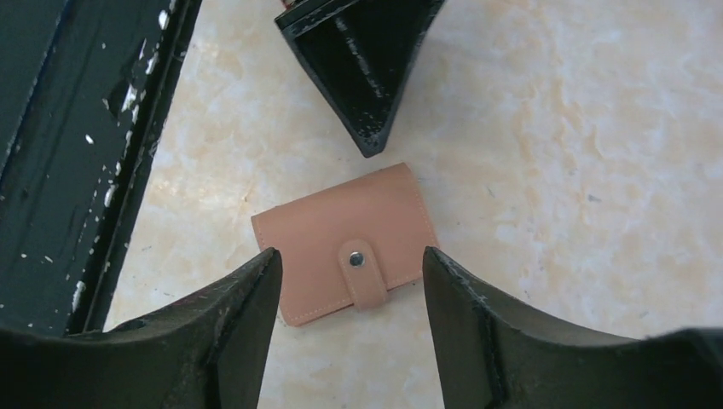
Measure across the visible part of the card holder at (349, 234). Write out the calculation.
Real size ~ 7.9 cm
Edge pixels: (328, 188), (370, 308)
Size in pixels = sqrt((370 - 328)**2 + (308 - 188)**2) = 127 px
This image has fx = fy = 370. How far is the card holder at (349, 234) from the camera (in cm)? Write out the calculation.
Distance from the camera = focal length * real size / size in pixels = 370 * 7.9 / 127 = 23.0 cm
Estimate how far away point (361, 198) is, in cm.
23.6
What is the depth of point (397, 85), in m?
0.183
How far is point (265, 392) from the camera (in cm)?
23.0
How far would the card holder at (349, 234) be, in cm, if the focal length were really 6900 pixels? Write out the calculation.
Distance from the camera = focal length * real size / size in pixels = 6900 * 7.9 / 127 = 429.2 cm
